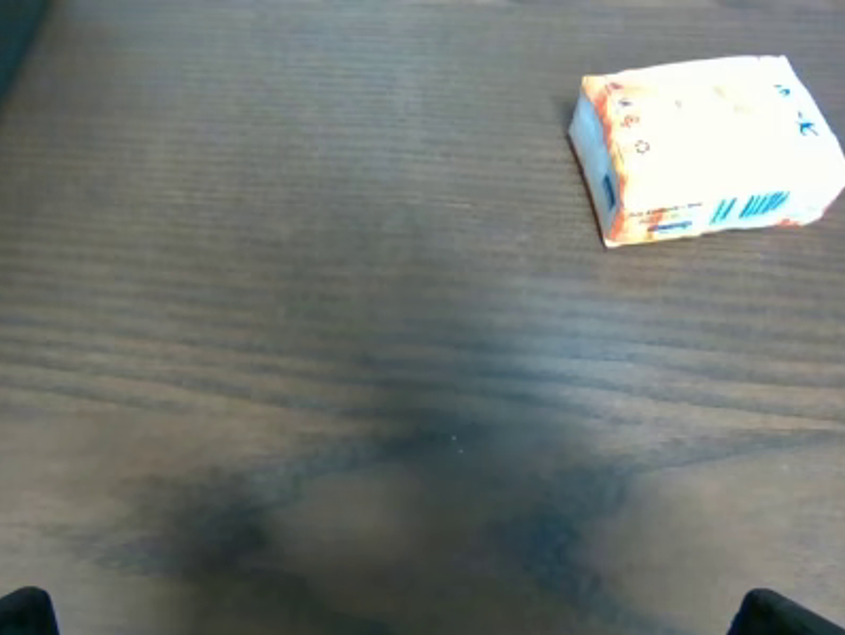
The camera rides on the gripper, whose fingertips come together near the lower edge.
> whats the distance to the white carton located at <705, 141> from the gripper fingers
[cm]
The fingertips are 18.5 centimeters from the white carton located at <705, 141>.
